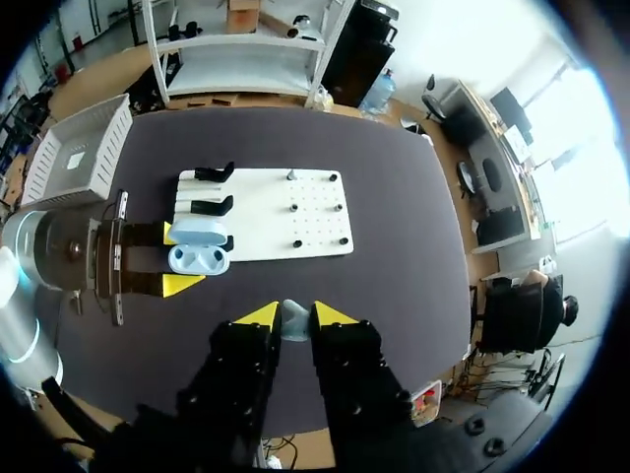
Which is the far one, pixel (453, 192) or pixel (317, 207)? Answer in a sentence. Pixel (453, 192), it's more distant.
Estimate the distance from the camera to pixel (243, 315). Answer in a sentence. I'd estimate 0.284 metres.
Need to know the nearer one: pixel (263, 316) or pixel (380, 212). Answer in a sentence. Pixel (263, 316) sits closer.
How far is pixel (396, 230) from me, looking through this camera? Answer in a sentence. The camera is 0.396 metres from pixel (396, 230).
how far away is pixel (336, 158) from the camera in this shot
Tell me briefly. Roughly 0.408 metres from the viewpoint.
